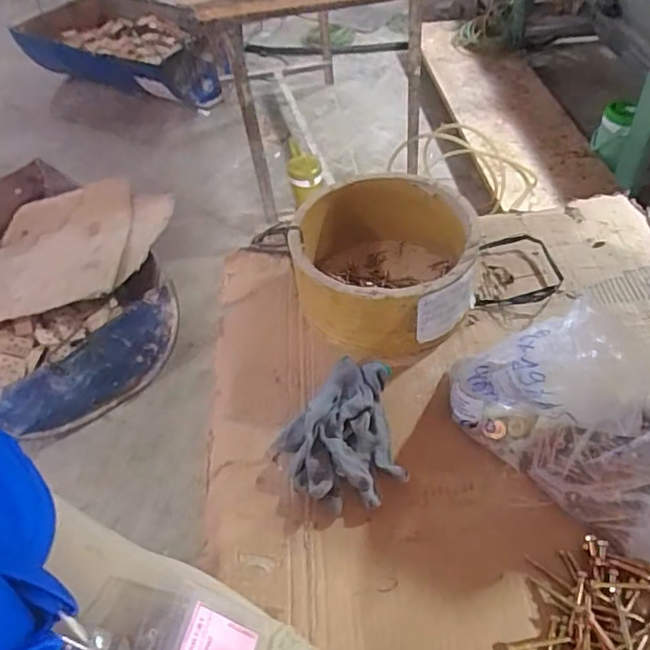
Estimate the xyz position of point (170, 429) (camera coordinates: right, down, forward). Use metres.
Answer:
(-0.424, 0.306, 1.604)

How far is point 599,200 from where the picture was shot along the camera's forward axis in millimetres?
837

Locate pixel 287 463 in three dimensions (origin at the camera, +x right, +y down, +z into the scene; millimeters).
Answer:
(-35, 146, 565)

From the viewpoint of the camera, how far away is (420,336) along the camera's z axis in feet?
2.071

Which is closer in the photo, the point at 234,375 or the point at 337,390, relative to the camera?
the point at 337,390

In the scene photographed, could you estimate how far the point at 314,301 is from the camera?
0.651 metres

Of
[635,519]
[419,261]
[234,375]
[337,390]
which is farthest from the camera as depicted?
[419,261]

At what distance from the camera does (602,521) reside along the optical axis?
47.0 cm

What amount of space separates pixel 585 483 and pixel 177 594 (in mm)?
373

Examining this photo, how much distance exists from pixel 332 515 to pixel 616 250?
546 millimetres

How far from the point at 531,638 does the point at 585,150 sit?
2.453 m

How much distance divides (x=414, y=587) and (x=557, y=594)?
0.125 metres

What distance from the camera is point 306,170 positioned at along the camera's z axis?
6.585 ft

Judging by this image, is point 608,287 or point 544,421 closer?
point 544,421

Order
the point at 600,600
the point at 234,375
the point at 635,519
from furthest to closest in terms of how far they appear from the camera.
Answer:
the point at 234,375, the point at 635,519, the point at 600,600

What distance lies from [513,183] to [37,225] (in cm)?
174.4

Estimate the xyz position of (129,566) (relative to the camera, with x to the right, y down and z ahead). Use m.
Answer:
(-0.110, 0.140, 0.320)

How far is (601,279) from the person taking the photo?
2.351ft

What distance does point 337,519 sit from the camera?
51.5 cm

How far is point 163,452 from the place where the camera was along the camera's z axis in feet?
5.087

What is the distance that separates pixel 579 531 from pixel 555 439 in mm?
92

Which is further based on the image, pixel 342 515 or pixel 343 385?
pixel 343 385

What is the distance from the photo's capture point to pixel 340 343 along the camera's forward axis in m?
0.660
